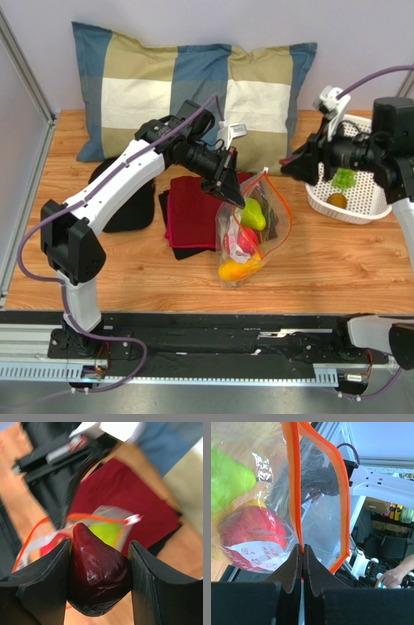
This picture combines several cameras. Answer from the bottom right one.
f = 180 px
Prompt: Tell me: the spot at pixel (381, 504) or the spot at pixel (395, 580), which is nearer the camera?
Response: The spot at pixel (395, 580).

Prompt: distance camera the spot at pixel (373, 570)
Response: 1.07 m.

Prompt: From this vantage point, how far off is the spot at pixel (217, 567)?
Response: 0.36 m.

